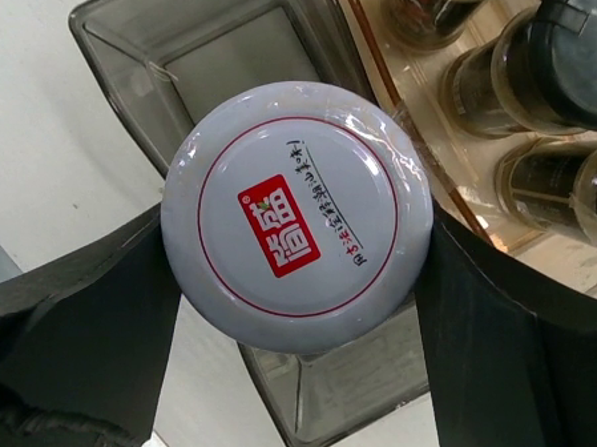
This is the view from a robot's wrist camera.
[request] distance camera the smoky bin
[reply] 22.6 cm.
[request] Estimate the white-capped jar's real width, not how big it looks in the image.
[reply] 6.1 cm.
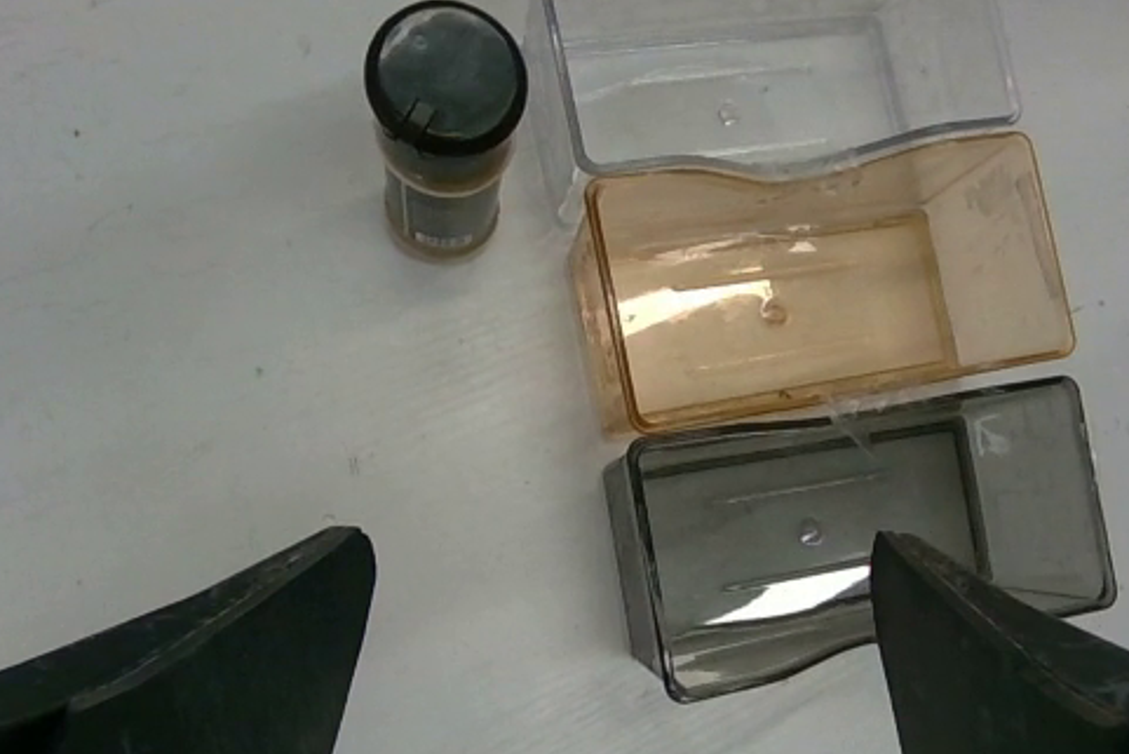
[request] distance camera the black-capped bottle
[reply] 23.7 cm.
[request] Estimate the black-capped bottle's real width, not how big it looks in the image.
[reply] 3.5 cm.
